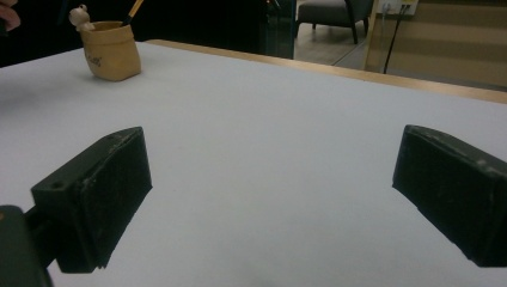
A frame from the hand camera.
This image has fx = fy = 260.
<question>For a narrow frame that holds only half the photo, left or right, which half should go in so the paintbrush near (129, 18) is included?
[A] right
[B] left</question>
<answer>[B]</answer>
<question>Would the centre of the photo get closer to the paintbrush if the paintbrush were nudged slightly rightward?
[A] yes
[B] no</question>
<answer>[A]</answer>
